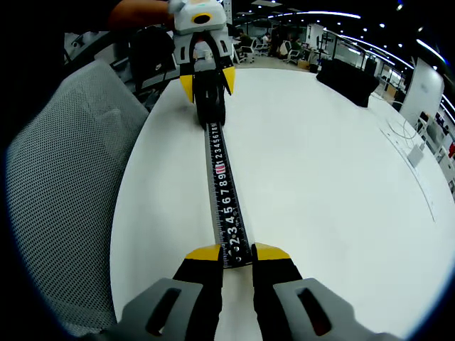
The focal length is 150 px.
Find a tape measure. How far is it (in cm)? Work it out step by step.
Pixel: (226, 212)
Opposite edges: (211, 198), (235, 192)
Size in pixels = sqrt((235 - 211)^2 + (198 - 192)^2) = 25 px
Real size ≈ 2.5 cm
Depth = focal length * real size / size in pixels = 150 * 2.5 / 25 = 15.0 cm
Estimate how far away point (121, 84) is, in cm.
22.2
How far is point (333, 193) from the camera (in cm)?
15.4
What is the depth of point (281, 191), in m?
0.161
